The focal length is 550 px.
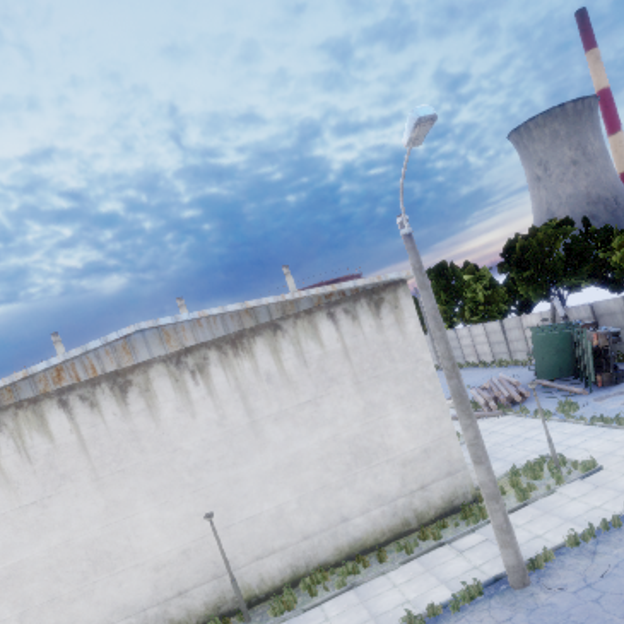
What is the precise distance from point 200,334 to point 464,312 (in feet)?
126

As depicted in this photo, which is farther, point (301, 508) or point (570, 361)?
point (570, 361)

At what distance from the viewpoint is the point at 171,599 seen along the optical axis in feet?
50.9

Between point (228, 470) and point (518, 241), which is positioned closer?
point (228, 470)

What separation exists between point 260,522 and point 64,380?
22.5 feet

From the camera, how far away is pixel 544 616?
10301 millimetres

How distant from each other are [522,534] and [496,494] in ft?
11.8

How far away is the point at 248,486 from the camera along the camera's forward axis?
1627 centimetres

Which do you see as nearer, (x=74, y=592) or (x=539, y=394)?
(x=74, y=592)

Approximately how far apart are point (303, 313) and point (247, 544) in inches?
284

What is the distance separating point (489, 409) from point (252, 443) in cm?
1726

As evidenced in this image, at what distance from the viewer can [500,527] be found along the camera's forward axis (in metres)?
11.7

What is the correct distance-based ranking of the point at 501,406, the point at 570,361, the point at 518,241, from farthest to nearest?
the point at 518,241 > the point at 570,361 > the point at 501,406

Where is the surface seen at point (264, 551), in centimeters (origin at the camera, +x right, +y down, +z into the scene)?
(-142, 734, 1611)

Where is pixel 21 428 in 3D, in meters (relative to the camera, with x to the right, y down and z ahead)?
(-7.78, 3.28, 15.49)

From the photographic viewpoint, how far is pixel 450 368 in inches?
471

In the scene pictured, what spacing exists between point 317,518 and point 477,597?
5926 millimetres

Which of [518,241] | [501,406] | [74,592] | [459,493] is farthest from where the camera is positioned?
[518,241]

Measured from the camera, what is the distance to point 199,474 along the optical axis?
1609 cm

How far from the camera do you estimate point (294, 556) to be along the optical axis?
53.3 feet

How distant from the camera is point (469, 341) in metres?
50.9

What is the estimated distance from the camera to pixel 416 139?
10.5 meters

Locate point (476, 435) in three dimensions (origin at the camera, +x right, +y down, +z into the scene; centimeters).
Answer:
(374, 284, 1183)
